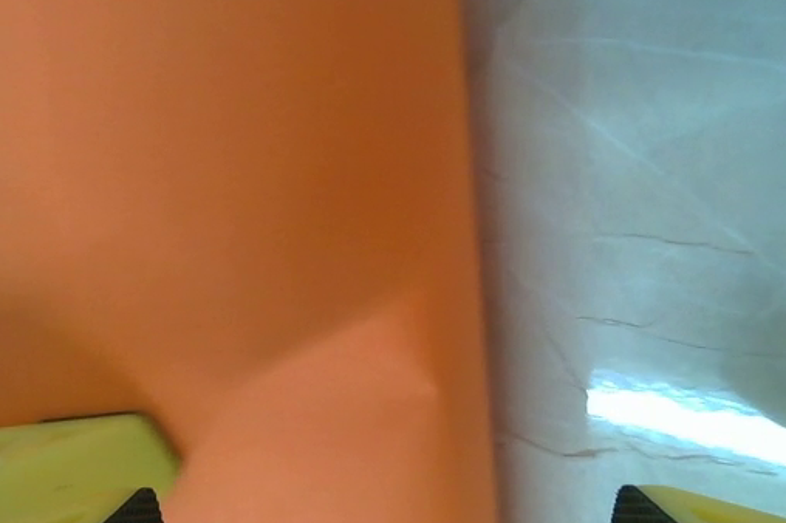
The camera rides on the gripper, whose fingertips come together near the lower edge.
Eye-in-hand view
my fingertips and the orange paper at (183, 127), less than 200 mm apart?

yep

